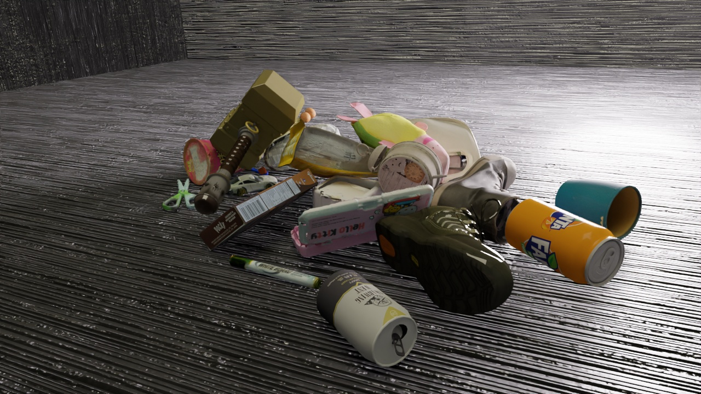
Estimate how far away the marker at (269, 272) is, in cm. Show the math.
Opposite edges: (229, 260), (320, 284)
True span parallel to the image plane ≈ 12.9 cm
Span in the image = √((320 - 229)² + (284 - 260)²) = 94 px
Focal length ≈ 500 px
Distance from the camera = focal length · true span / span in the image = 500 · 12.9 / 94 = 68.6 cm
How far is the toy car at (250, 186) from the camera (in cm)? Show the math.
Opposite edges: (228, 191), (277, 181)
True span parallel to the image plane ≈ 10.0 cm
Span in the image = √((277 - 228)² + (191 - 181)²) = 50 px
Distance from the camera = focal length · true span / span in the image = 500 · 10.0 / 50 = 100.0 cm
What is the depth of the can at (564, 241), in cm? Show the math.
Opposite edges: (507, 219), (620, 267)
True span parallel to the image plane ≈ 16.6 cm
Span in the image = √((620 - 507)² + (267 - 219)²) = 123 px
Distance from the camera = focal length · true span / span in the image = 500 · 16.6 / 123 = 67.5 cm
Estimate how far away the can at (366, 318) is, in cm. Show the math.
Opposite edges: (326, 278), (407, 355)
True span parallel to the image plane ≈ 12.1 cm
Span in the image = √((407 - 326)² + (355 - 278)²) = 112 px
Distance from the camera = focal length · true span / span in the image = 500 · 12.1 / 112 = 54.0 cm
